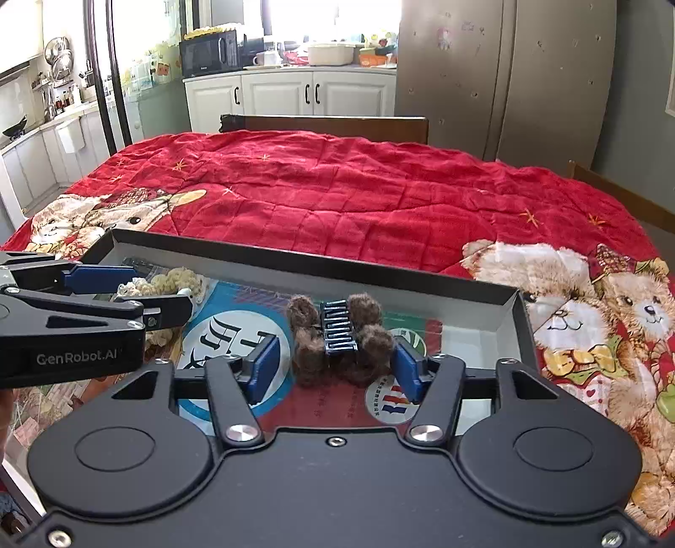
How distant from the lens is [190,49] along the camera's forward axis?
148.9cm

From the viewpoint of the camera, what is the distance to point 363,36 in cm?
150.1

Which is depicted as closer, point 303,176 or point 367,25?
point 303,176

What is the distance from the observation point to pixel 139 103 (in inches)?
58.89

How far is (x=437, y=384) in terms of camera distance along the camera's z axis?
7.7 cm

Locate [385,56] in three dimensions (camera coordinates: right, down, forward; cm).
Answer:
(26.6, -111.5, 139.4)

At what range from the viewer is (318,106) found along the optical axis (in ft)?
5.057

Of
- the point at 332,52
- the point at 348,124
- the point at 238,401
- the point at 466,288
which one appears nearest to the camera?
the point at 238,401

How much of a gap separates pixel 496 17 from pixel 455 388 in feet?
4.245

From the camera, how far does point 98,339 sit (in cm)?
8.2

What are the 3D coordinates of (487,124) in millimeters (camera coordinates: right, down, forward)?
(595, -552, 1044)

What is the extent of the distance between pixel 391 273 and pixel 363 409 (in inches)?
3.15

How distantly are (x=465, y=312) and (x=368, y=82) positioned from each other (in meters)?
1.550

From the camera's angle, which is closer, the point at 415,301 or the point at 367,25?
the point at 415,301

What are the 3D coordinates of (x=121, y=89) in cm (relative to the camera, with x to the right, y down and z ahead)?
(-121.2, -99.6, 126.1)

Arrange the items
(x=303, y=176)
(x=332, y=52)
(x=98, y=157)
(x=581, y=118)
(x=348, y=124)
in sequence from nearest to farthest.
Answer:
(x=303, y=176)
(x=348, y=124)
(x=581, y=118)
(x=332, y=52)
(x=98, y=157)

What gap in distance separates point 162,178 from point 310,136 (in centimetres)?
22.4

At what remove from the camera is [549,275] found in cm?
22.5

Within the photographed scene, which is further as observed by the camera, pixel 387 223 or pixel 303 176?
pixel 303 176

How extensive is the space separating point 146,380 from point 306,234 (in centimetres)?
21.0

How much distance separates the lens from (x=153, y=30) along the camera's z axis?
1.332 m

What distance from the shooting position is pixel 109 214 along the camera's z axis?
1.039ft

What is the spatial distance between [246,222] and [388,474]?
0.896 ft
